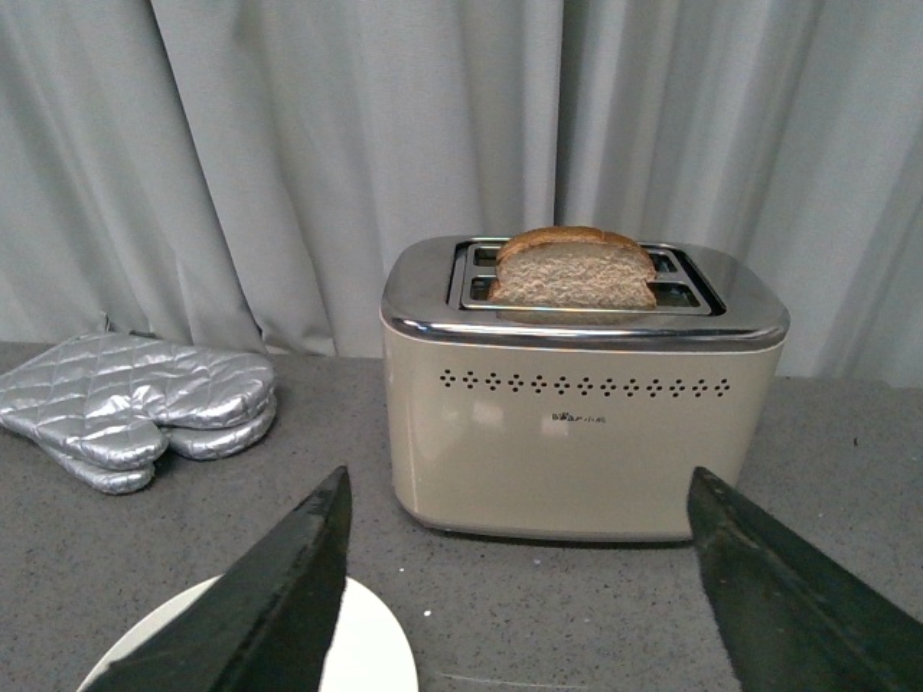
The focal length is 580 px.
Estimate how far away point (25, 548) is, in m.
0.412
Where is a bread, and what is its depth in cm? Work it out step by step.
Pixel: (558, 265)
Edges: (497, 265), (654, 269)
Span in the image = √((654 - 497)² + (269 - 265)²) = 157 px
True span ≈ 9.8 cm
Depth = focal length · true span / span in the image = 580 · 9.8 / 157 = 36.2 cm
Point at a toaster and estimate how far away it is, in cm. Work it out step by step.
Pixel: (550, 424)
Edges: (387, 384), (765, 396)
Span in the image = √((765 - 387)² + (396 - 384)²) = 378 px
True span ≈ 23.2 cm
Depth = focal length · true span / span in the image = 580 · 23.2 / 378 = 35.6 cm
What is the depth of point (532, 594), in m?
0.380
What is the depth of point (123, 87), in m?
0.483
